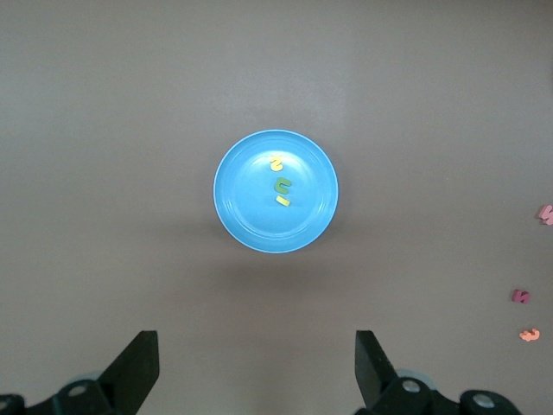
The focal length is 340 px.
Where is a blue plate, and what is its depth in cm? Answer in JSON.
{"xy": [275, 186], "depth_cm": 54.5}
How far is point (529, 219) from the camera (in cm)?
56.7
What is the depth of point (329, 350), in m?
0.60
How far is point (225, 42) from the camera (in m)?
0.52
